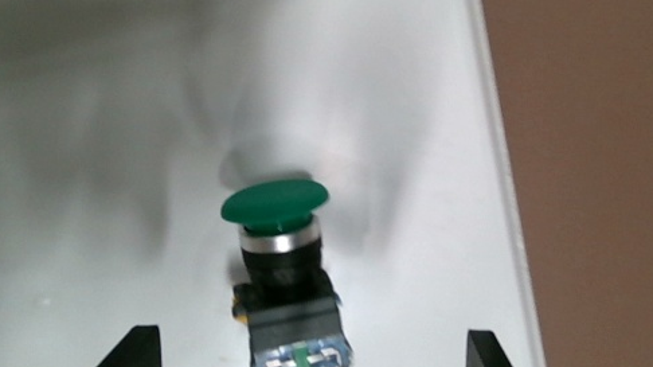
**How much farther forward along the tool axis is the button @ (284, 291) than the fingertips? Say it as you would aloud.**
Two centimetres

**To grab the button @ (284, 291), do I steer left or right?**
Left

